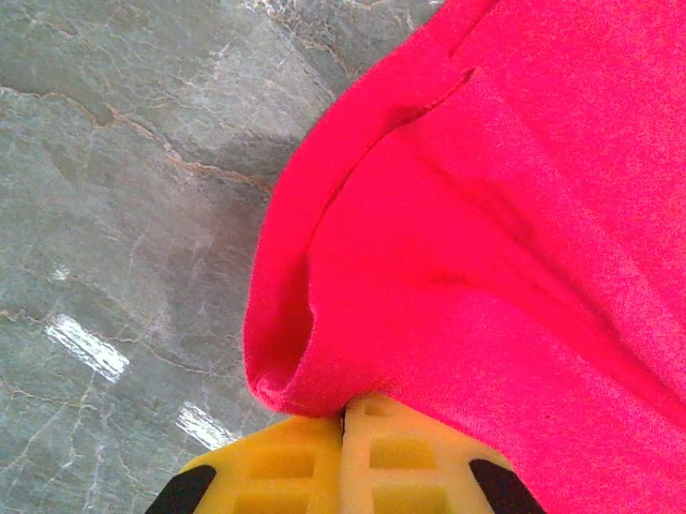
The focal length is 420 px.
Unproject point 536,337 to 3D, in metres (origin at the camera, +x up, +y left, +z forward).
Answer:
(-0.026, -0.065, 0.137)

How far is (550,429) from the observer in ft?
0.465

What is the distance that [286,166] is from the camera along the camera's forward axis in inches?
4.73

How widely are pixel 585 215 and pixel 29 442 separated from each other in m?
0.182

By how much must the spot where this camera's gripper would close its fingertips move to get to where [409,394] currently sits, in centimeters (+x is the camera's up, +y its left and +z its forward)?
(-0.7, -2.1, 3.4)

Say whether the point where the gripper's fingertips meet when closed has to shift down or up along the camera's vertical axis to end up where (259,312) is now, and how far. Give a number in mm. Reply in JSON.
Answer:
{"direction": "up", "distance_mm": 19}

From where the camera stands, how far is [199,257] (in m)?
0.120

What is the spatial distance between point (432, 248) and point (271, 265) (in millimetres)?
49

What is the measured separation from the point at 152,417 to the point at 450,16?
147 millimetres

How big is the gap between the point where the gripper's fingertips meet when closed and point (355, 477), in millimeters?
34

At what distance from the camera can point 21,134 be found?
0.106 meters

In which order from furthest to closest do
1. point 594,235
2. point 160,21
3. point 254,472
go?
point 594,235 > point 160,21 > point 254,472

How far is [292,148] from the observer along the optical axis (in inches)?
4.71

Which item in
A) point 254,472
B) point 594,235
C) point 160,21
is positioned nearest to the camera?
point 254,472

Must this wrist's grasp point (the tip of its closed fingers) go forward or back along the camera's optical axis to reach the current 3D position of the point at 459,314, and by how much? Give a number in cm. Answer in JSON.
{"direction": "forward", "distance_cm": 3.7}

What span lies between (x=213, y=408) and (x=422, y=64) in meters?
0.120

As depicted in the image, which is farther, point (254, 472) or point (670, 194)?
point (670, 194)

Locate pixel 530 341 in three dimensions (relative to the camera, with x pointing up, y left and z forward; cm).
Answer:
(-2.7, -6.3, 13.7)

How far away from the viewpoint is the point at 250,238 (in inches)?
4.81

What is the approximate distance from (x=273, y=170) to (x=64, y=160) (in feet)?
0.178

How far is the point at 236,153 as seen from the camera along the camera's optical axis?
117mm

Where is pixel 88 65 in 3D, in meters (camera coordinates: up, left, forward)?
(0.049, 0.064, 0.106)

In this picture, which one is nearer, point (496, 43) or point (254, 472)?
point (254, 472)

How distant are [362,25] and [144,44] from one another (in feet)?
0.192

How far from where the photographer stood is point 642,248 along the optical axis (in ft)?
0.472

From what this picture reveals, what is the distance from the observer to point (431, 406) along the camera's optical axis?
13.1 cm

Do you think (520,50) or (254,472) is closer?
(254,472)
